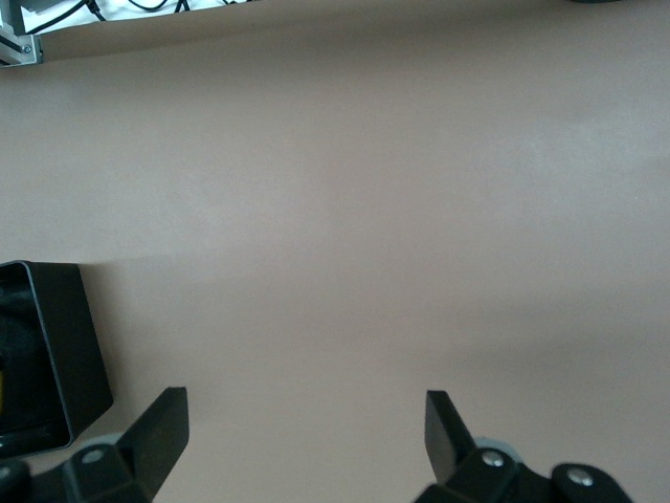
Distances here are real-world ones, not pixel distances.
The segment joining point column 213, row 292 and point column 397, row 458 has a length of 0.358 m.
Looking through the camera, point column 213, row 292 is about 0.590 m away.
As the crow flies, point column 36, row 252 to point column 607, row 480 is 0.727 m.
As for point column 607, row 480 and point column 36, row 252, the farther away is point column 36, row 252.
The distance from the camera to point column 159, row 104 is 0.588 m.
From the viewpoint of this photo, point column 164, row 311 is 0.595 m away.
